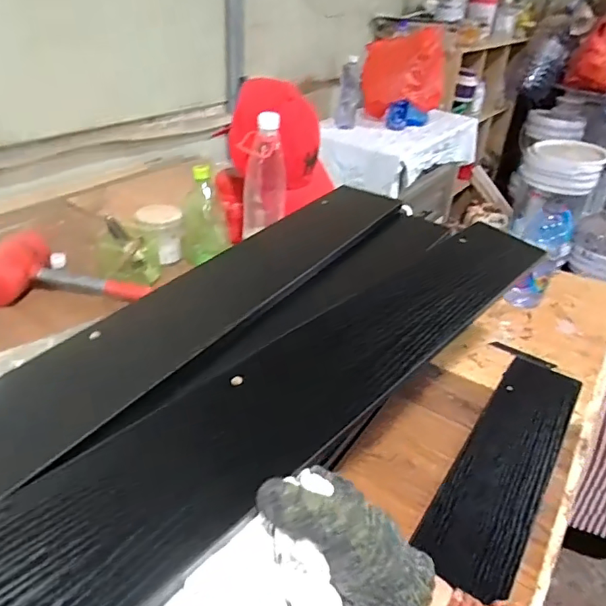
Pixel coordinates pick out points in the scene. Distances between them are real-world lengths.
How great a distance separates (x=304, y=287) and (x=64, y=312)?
44.2 cm

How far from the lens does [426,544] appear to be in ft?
1.726

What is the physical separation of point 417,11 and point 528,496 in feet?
7.803

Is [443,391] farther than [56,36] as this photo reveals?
No

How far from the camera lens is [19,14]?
1.065 meters

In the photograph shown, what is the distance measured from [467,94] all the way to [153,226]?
6.148 feet

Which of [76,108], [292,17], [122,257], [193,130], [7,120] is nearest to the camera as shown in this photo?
[122,257]

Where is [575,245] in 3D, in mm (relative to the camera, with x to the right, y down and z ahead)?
(1172, -245, 2228)

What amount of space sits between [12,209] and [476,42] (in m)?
1.911

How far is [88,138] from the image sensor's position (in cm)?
122.0

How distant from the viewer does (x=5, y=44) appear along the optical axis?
105.6 cm

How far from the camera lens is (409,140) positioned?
161.2 cm

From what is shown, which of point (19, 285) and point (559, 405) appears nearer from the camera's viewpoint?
point (559, 405)

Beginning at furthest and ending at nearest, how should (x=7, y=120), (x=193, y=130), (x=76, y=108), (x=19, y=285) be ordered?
1. (x=193, y=130)
2. (x=76, y=108)
3. (x=7, y=120)
4. (x=19, y=285)

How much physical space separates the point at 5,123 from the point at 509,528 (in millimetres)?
1147

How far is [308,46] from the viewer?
5.917 feet

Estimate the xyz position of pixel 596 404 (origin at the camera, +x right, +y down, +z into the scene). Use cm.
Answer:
(40.8, 14.1, 72.1)

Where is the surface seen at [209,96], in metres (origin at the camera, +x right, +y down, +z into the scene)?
(-0.262, -0.579, 1.453)

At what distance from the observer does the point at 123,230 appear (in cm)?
88.2

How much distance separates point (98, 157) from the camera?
1.245 metres

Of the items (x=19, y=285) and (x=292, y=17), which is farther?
(x=292, y=17)

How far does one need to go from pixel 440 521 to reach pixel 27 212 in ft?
3.122

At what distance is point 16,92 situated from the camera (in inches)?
42.23
